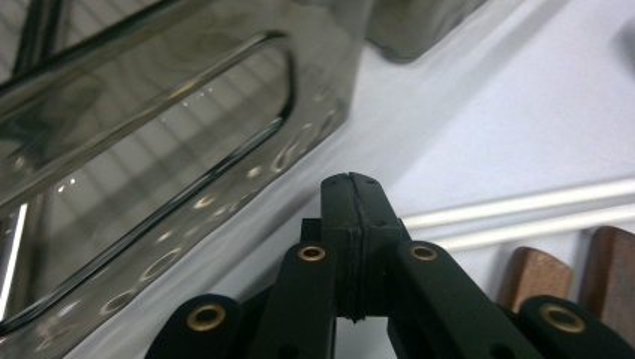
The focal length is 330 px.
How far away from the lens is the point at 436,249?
2.80 inches

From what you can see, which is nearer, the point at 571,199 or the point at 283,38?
the point at 283,38

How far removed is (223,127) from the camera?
128 mm

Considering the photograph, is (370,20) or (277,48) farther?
(370,20)

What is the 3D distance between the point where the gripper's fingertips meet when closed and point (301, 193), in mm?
17

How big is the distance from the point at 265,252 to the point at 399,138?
0.221 feet

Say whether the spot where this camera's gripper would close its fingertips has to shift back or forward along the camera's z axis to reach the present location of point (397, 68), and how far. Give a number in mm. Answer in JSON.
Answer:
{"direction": "forward", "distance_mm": 30}

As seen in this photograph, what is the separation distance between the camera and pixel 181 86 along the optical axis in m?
0.06

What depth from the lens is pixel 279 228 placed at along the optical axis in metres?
0.11

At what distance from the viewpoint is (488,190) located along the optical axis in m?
0.12

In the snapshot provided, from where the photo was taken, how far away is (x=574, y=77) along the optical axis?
144 millimetres

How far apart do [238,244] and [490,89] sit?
0.12 m

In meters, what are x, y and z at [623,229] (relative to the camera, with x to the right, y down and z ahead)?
(0.100, 0.016, 0.106)

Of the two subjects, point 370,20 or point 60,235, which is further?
point 370,20

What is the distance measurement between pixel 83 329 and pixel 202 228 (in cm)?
4.3

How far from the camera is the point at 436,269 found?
2.52 inches

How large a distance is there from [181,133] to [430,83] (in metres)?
0.11

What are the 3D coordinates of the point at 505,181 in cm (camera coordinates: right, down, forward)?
(7.1, 0.1, 12.2)

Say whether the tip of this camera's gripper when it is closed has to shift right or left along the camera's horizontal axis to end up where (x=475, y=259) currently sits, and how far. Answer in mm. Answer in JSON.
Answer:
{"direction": "right", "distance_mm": 44}

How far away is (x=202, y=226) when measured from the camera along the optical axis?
4.04 inches

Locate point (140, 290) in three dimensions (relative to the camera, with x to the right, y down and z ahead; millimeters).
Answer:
(-56, 35, 102)

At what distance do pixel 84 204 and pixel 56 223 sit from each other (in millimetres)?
10

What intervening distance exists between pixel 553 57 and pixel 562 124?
0.04 m

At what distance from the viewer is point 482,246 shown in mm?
113

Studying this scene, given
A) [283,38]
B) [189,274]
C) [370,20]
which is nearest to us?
[283,38]

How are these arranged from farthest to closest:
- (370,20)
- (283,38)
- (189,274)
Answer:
(370,20)
(189,274)
(283,38)

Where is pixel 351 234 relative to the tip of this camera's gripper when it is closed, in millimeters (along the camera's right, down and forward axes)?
(-2, 5, -41)
